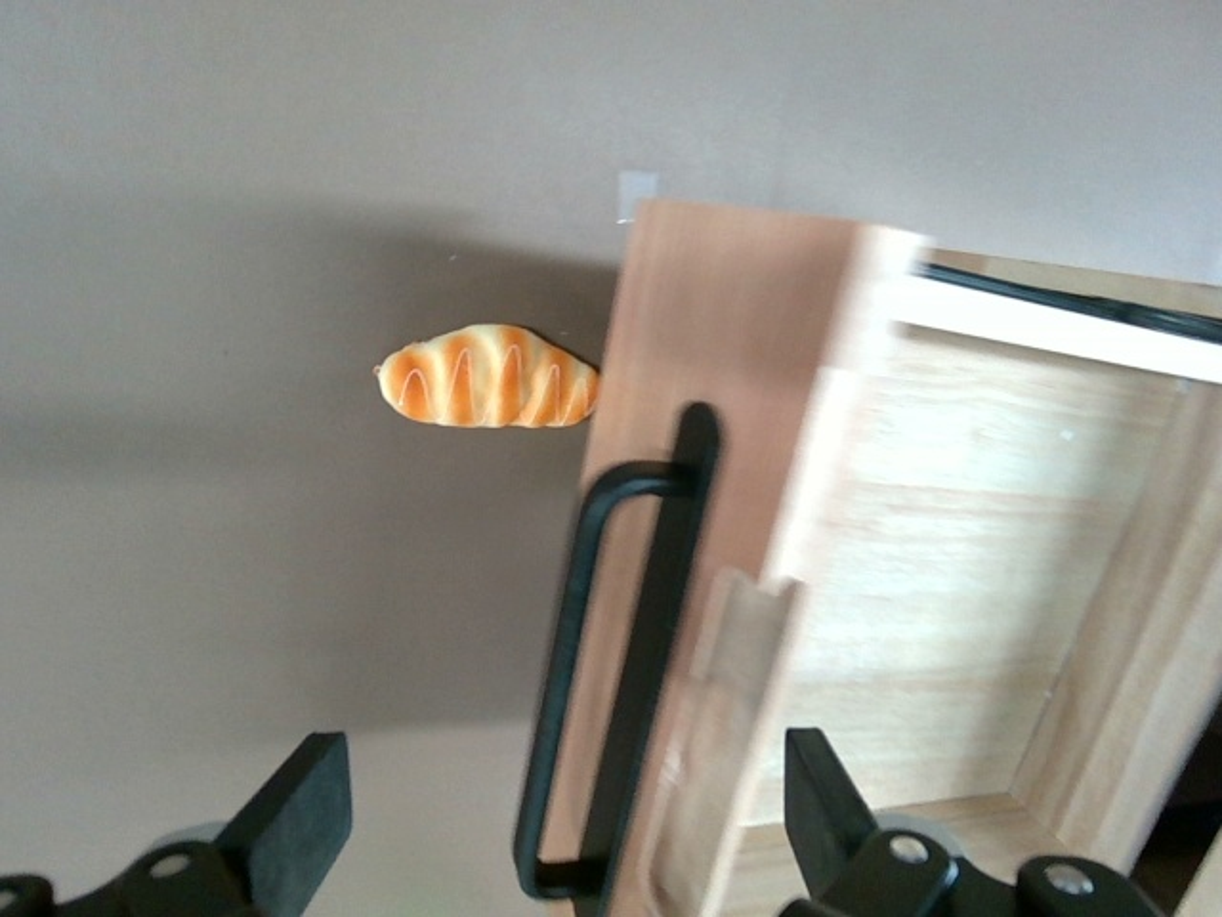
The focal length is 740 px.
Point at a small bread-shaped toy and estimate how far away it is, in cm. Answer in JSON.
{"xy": [487, 375], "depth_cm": 42.4}
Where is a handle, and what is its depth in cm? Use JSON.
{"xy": [621, 669], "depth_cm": 24.6}
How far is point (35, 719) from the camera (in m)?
0.442
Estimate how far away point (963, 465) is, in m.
0.334
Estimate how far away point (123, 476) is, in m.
0.413
